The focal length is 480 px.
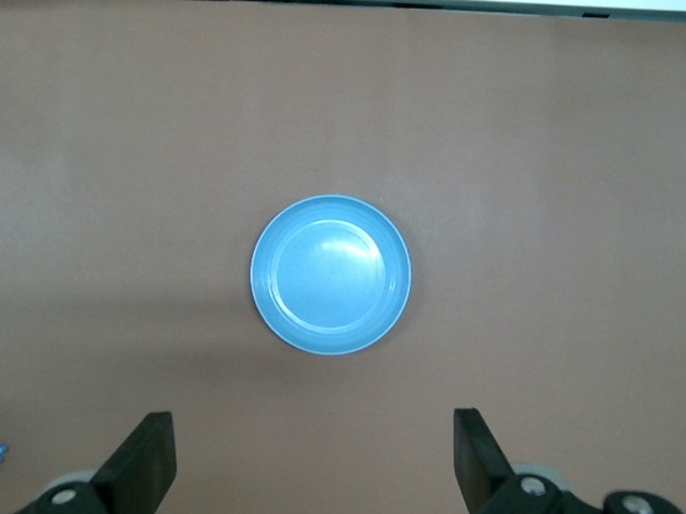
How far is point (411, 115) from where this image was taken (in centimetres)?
60.9

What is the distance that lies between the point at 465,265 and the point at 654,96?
0.336m

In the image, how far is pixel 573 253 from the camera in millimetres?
610

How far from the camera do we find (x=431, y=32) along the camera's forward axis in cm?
60.8

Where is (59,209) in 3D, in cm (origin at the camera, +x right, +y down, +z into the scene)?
(-36.4, -6.2, 60.6)

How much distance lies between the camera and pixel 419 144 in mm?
609

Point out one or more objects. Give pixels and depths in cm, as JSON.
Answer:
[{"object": "blue plate", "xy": [330, 275], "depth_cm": 60.5}]

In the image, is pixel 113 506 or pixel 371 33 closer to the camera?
pixel 113 506

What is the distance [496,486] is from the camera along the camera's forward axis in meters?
0.113

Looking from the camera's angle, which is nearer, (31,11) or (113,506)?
(113,506)

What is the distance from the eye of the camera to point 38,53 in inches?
23.84

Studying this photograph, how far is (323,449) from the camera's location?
1.998 ft

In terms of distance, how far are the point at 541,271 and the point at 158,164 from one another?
0.512 metres

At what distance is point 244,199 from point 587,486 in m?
0.574

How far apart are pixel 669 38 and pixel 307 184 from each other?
514mm

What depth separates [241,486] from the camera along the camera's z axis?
609 millimetres

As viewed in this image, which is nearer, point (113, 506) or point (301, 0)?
point (113, 506)

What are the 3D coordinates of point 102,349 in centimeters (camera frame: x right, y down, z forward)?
(-30.6, 11.7, 60.7)
